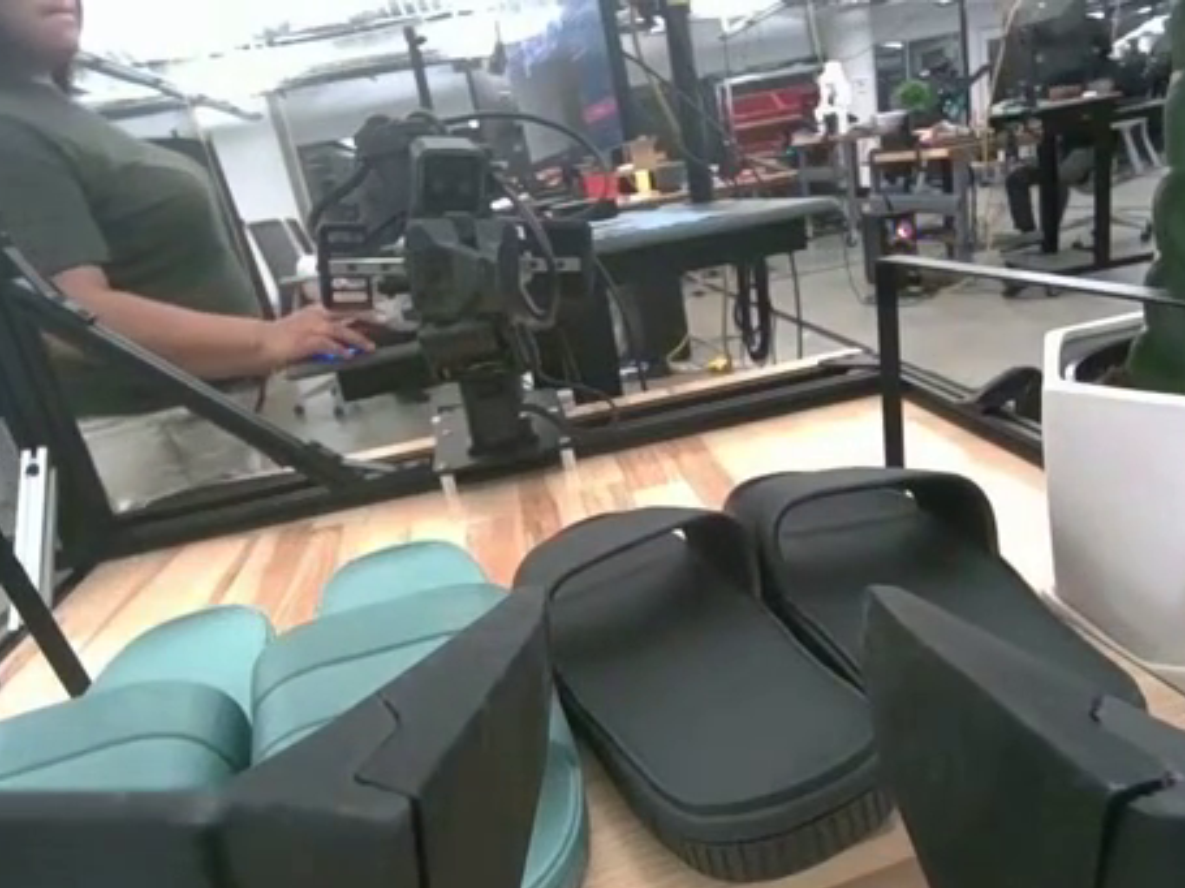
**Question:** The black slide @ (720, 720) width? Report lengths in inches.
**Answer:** My estimate is 2.9 inches.

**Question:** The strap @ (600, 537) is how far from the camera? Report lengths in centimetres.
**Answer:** Approximately 34.3 centimetres.

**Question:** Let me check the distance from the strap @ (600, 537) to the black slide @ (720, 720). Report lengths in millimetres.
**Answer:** Around 112 millimetres, point to point.

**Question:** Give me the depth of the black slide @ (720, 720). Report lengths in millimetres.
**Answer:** It's roughly 249 millimetres from the lens.

